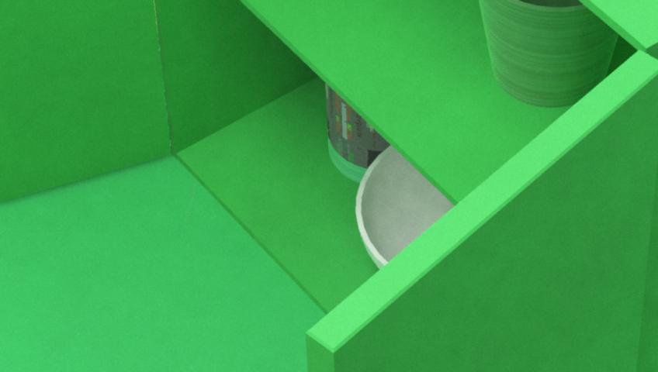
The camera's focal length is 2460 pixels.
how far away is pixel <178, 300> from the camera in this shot Approx. 4.7 ft.
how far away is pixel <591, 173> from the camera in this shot Approx. 3.2 ft.
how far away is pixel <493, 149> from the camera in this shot Approx. 4.0 ft.
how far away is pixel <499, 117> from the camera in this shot Approx. 4.1 ft.
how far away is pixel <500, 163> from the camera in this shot Approx. 4.0 ft.
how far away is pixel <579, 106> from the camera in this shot Approx. 3.2 ft.
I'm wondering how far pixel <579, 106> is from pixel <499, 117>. Approx. 0.9 ft.
